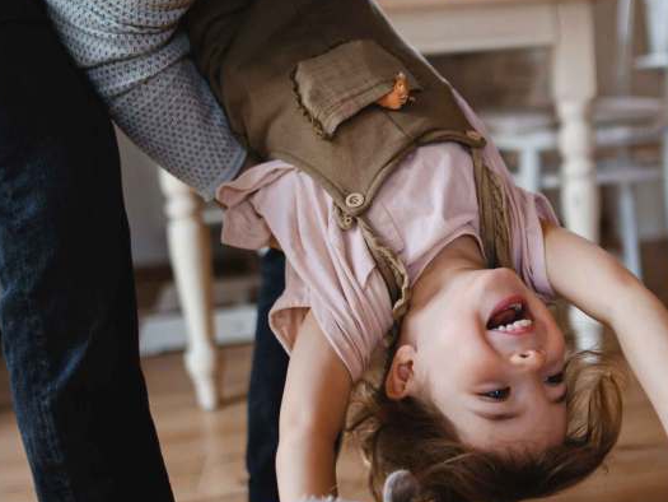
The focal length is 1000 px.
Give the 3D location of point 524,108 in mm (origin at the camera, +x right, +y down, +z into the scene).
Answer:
(534, -399, 2775)

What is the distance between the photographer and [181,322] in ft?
8.58

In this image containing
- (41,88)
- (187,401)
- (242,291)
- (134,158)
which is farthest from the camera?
(134,158)

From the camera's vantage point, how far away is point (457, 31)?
208cm

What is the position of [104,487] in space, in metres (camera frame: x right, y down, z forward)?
(-0.18, 0.19, 0.85)

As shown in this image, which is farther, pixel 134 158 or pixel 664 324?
pixel 134 158

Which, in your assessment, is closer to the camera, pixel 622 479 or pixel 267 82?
pixel 267 82

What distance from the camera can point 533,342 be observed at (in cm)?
89

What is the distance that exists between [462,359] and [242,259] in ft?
8.93

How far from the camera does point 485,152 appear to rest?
3.33 feet

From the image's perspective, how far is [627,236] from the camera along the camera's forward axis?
8.28 ft

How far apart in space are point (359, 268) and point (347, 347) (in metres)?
0.08

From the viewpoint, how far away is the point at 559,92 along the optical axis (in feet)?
6.79

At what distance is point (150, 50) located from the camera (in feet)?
3.07

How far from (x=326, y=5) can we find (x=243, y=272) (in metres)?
2.40

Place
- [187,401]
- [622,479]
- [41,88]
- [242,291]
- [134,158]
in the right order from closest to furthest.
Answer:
[41,88], [622,479], [187,401], [242,291], [134,158]

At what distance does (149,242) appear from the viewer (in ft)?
12.4

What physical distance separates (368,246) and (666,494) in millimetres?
725

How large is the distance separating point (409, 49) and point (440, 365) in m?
0.36

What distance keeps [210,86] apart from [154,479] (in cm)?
39

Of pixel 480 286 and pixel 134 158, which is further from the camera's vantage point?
pixel 134 158

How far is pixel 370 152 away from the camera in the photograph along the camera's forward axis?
3.14 feet

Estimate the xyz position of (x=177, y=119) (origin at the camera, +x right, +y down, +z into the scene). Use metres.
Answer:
(-0.14, -0.12, 0.98)
